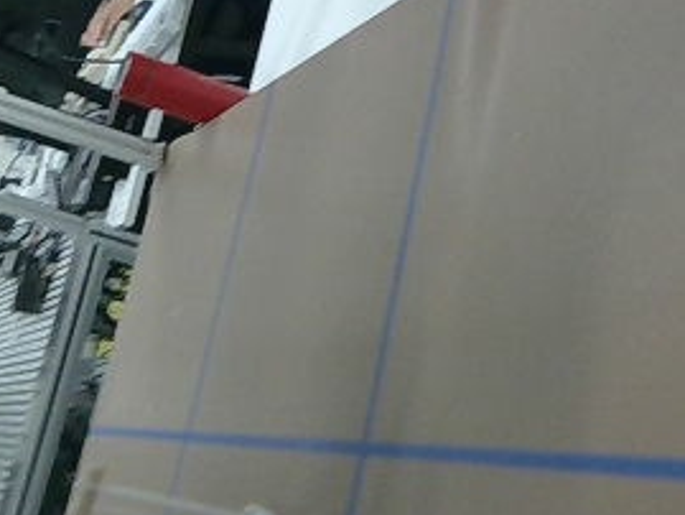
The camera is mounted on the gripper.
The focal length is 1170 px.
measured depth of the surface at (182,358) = 134.8 cm
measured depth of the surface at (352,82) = 111.8 cm
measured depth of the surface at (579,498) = 66.6 cm
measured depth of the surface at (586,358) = 69.0 cm
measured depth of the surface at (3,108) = 157.1 cm
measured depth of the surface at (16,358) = 243.5 cm
